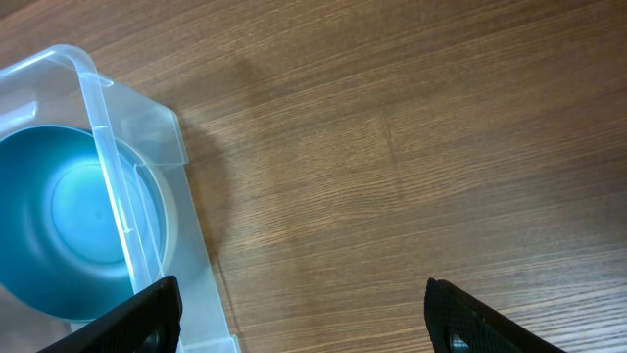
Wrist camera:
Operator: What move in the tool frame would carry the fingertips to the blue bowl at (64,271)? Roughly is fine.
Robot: left: 0.28 m, down: 0.18 m, forward: 0.21 m
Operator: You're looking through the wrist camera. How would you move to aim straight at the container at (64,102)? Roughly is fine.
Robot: left: 0.23 m, up: 0.01 m
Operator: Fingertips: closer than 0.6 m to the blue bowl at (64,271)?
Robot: yes
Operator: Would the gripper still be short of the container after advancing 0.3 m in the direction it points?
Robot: no
